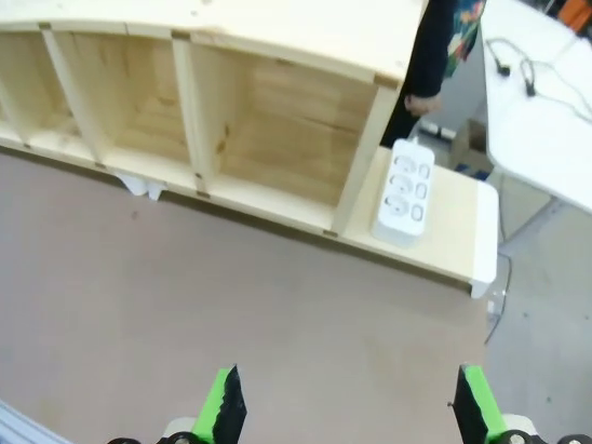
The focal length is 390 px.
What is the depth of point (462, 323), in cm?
59.2
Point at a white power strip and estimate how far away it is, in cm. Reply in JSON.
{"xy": [400, 222], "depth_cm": 53.6}
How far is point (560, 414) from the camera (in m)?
1.500
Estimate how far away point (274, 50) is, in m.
0.294
